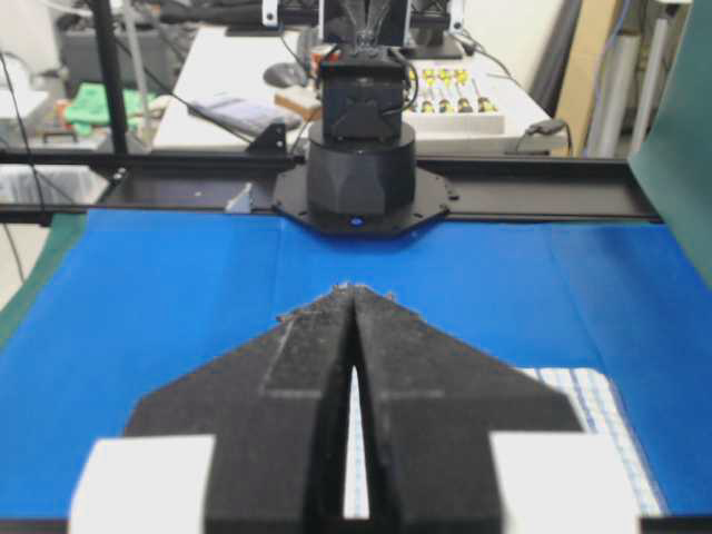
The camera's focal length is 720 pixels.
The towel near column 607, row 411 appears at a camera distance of 0.54 m.
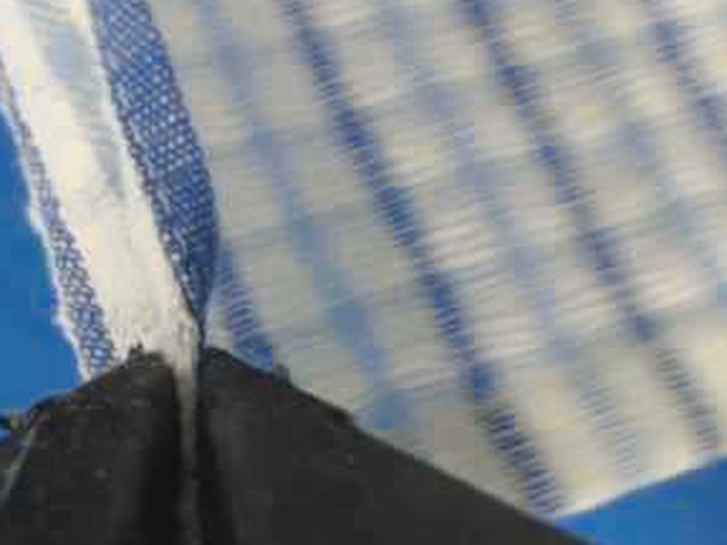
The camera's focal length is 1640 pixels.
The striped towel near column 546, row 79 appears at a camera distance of 0.25 m.
